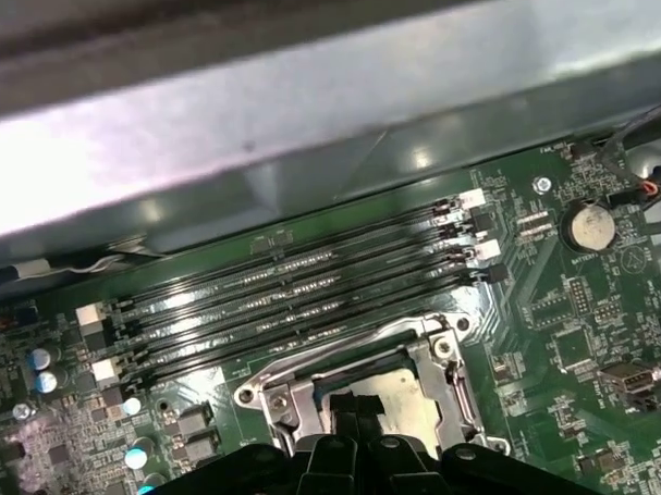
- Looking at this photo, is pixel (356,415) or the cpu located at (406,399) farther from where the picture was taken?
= cpu located at (406,399)
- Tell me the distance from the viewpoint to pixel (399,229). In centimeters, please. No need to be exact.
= 18
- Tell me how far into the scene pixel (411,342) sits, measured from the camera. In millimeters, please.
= 178
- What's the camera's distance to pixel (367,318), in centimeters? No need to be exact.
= 18
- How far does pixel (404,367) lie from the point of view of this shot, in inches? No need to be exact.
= 7
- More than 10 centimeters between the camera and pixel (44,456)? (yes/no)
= Yes
